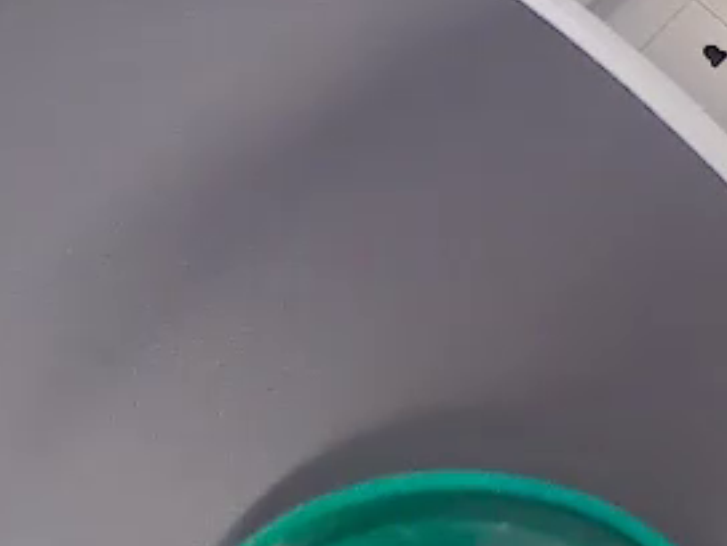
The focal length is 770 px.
The range from the camera to pixel (132, 20) is 11.3 cm.
The distance from the camera to pixel (490, 330) is 9.5 cm.
Between pixel (44, 68) and pixel (503, 480), the greater distance from the camera belongs to pixel (44, 68).
From the lens, pixel (164, 469) is about 9.5 cm away.
From the lens, pixel (461, 76) is about 10.4 cm away.
From the look of it, pixel (608, 78) is 10.3 cm from the camera.
The distance separating pixel (132, 20) and pixel (503, 480) is roughly 9.7 cm.
